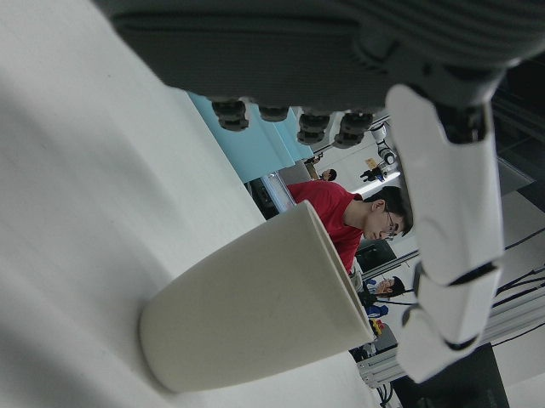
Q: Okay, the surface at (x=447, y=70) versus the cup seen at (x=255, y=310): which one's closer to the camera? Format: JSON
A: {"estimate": "surface at (x=447, y=70)"}
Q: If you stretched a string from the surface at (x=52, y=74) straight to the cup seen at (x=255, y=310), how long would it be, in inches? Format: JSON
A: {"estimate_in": 7.5}
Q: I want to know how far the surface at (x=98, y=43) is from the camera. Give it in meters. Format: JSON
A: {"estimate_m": 0.328}
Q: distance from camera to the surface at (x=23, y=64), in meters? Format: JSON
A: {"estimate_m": 0.216}
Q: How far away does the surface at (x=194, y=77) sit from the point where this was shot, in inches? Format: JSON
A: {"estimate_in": 3.5}
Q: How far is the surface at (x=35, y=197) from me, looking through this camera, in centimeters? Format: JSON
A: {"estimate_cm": 17.9}
